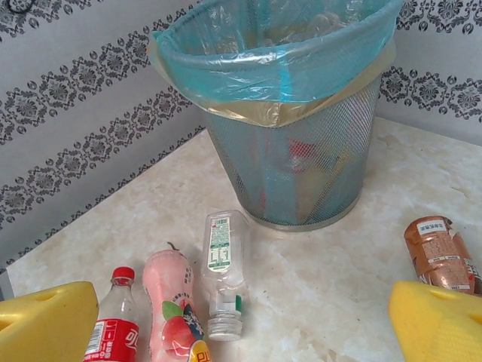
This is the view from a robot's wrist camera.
[request] Approaching the red-labelled bottle at [112, 325]: gripper down or up in the image?
[reply] down
[request] Is the straight-line distance from the robot's fingertips to the pink bottle at [172, 302] more than 200 mm? (yes/no)
[reply] yes
[request] Should the robot move its gripper left or right to get away from the red-labelled bottle at [112, 325]?
[reply] right
